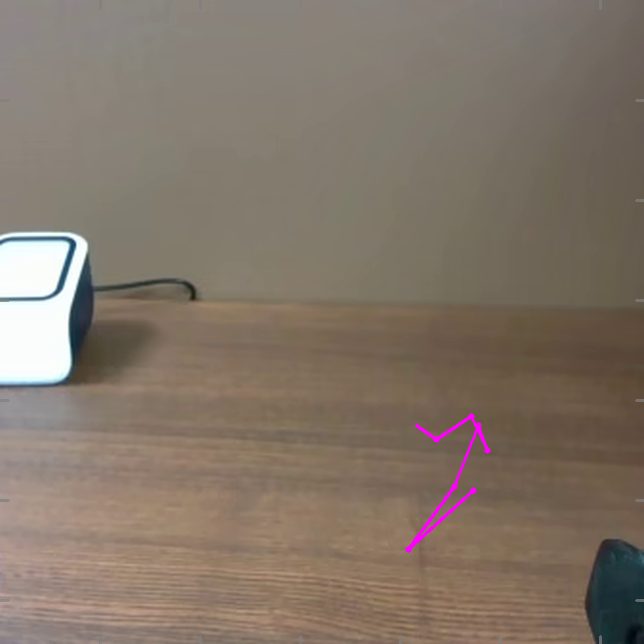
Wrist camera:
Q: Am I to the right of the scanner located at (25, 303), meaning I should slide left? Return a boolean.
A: true
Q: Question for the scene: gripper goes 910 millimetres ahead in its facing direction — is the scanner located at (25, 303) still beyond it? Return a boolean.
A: false
